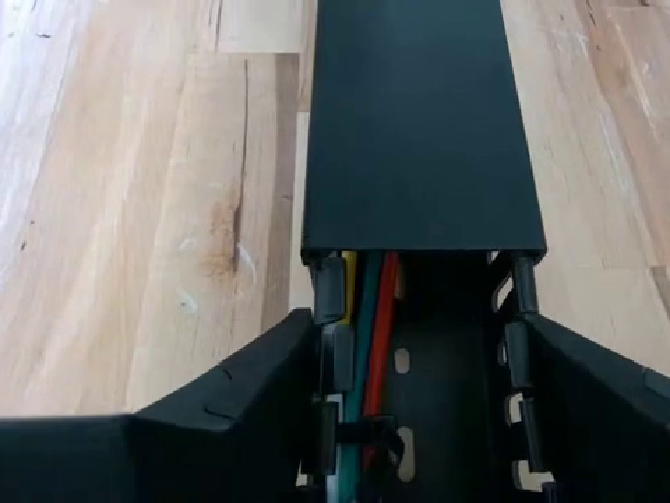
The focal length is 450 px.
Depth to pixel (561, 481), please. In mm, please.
Approx. 80 mm.

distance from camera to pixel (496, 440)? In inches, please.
Approx. 4.2 in.

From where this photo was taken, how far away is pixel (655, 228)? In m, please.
Approx. 0.142 m.

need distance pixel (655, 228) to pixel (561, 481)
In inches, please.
Approx. 4.1 in.

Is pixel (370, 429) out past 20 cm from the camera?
No.

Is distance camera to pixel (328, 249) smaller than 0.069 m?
No.

